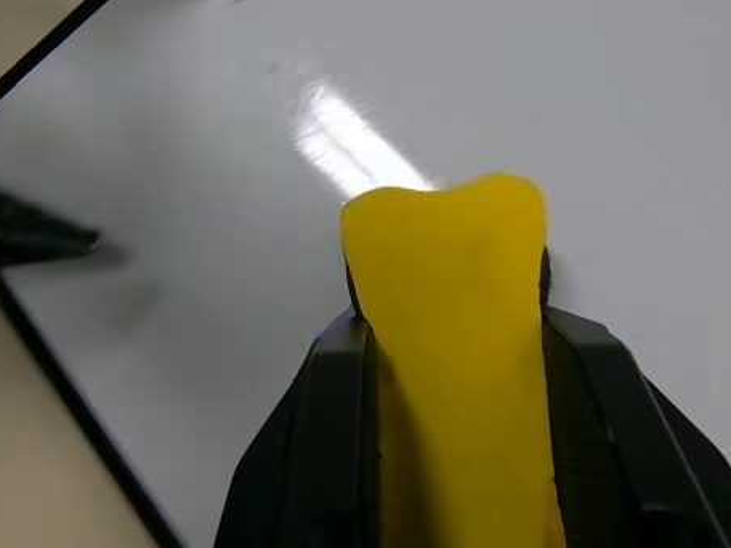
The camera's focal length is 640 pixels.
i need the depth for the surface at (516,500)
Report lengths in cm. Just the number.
8.6
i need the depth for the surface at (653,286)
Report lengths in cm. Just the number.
11.2
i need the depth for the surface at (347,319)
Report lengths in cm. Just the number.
10.6
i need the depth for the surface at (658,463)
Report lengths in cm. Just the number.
6.3
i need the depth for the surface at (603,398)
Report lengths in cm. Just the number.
7.0
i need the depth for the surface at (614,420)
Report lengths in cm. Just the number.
6.7
